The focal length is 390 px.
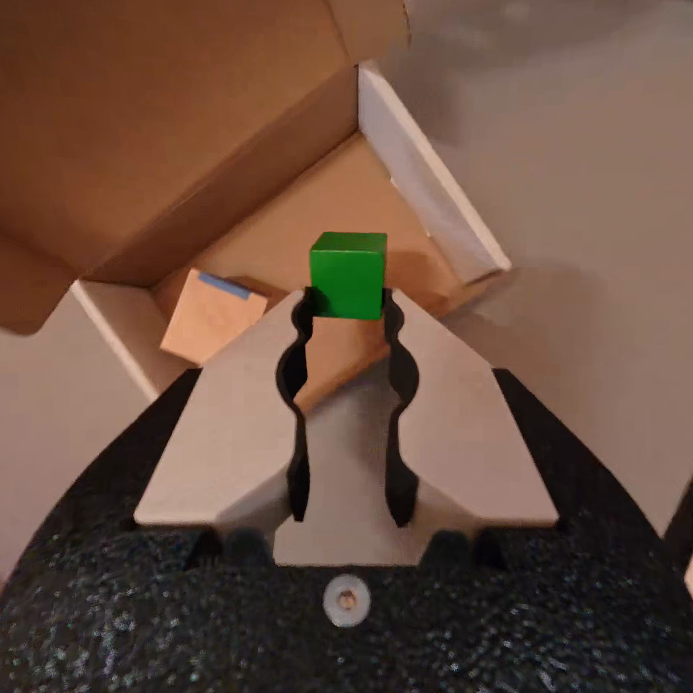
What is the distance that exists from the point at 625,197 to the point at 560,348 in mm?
85

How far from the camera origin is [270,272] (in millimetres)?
214

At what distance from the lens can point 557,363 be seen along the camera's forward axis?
0.674ft

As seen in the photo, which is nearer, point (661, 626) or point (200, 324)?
point (661, 626)

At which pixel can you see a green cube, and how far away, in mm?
(348,275), 133 mm

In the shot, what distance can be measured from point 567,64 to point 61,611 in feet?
0.91

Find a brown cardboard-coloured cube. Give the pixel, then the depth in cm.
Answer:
(208,321), 17.6 cm

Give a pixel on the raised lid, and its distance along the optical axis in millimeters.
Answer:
[97, 61], 117 millimeters

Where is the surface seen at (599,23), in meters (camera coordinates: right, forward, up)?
(0.130, 0.192, 0.166)

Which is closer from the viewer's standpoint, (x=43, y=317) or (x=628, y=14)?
(x=43, y=317)

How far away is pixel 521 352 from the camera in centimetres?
20.7

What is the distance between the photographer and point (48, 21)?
10.6cm

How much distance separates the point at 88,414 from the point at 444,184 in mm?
227

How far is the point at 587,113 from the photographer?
7.70 inches

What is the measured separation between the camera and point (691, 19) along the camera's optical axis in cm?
18.8

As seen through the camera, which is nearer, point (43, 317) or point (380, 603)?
point (380, 603)

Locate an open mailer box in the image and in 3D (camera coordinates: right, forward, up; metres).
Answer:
(428, 181), at (0.035, 0.162, 0.071)

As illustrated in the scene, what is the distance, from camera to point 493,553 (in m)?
0.06

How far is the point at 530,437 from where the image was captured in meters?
0.08

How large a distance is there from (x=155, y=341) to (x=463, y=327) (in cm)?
15.8

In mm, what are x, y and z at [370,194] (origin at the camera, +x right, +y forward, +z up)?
(14, 207, 83)
